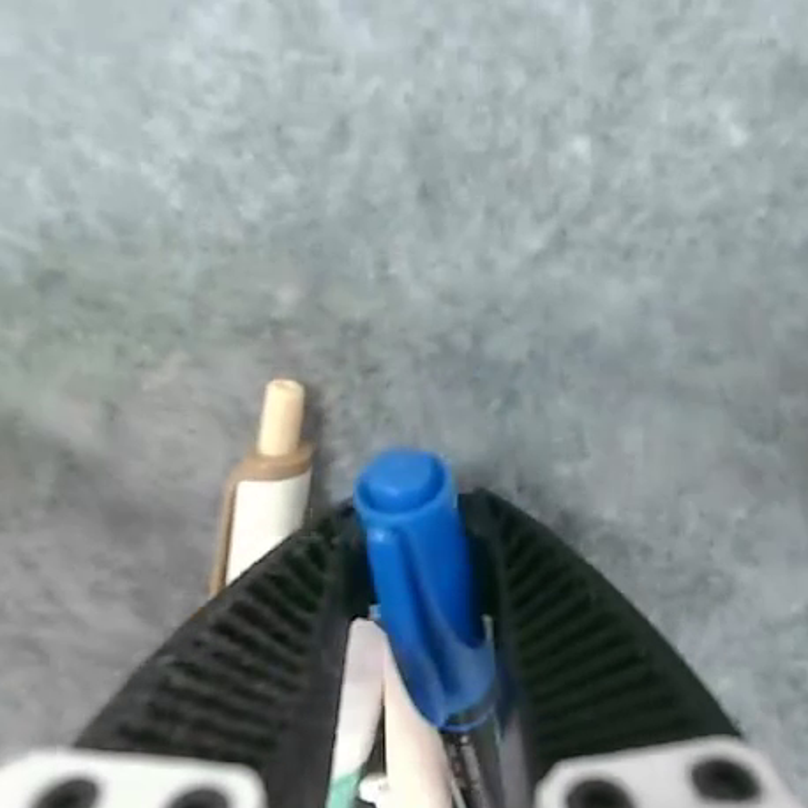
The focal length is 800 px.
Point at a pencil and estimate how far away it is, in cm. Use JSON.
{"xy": [260, 494], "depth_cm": 12.5}
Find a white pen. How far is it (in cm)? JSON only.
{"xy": [359, 695], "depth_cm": 12.9}
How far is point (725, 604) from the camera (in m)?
0.137
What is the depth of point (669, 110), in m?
0.104
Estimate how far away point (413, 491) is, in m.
0.113
